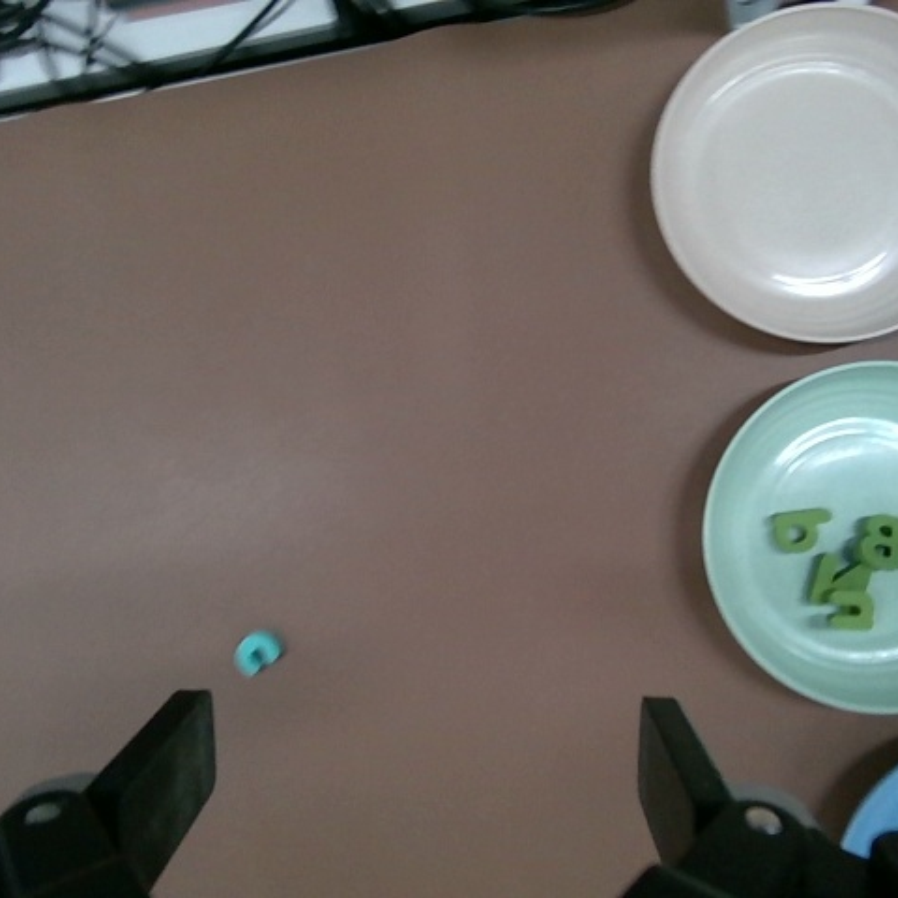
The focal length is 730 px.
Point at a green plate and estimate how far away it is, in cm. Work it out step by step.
Location: (872, 438)
Opposite edges: (884, 363), (884, 711)
Size in pixels = 711 − 363 = 348 px
Real size ≈ 19.7 cm
Depth = focal length × real size / size in pixels = 730 × 19.7 / 348 = 41.3 cm
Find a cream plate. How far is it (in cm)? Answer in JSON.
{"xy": [831, 150], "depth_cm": 43.4}
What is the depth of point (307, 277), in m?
0.46
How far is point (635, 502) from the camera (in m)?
0.44
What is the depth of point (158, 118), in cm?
47.1
